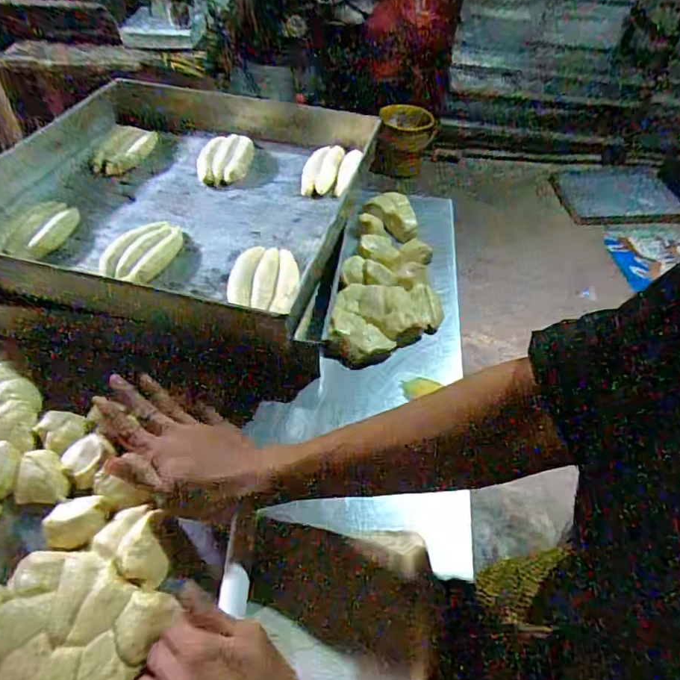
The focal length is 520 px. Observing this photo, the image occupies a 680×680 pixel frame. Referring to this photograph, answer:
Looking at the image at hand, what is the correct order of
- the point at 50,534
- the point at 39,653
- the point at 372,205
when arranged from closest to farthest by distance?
the point at 39,653 → the point at 50,534 → the point at 372,205

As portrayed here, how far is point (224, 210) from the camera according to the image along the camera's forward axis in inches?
27.78

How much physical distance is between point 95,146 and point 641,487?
0.821m

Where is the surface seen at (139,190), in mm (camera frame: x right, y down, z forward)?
(-284, -212, 735)

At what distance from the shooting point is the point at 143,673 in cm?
37.6

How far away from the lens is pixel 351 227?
748 millimetres

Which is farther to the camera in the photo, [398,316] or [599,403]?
[398,316]

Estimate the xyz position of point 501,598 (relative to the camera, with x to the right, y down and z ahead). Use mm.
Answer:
(120, 192, 386)

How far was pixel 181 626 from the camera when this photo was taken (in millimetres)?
384

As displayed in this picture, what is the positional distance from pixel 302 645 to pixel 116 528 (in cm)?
18.7

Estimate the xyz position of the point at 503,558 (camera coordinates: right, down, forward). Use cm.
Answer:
(12.4, 16.6, 39.4)

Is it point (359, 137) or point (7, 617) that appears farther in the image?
point (359, 137)

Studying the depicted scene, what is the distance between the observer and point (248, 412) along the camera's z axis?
1.831 ft

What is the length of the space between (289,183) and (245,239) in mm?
143

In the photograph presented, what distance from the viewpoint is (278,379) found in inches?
22.69

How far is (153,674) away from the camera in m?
0.374

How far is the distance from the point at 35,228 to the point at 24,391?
22.7 centimetres

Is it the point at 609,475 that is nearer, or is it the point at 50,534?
the point at 609,475

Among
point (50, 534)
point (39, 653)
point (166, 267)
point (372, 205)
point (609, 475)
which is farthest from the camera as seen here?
point (372, 205)

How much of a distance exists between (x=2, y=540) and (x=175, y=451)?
0.551 ft

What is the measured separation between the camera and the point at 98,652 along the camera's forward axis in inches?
14.89

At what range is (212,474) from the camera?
43.0 cm

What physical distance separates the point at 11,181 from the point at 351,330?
1.626ft
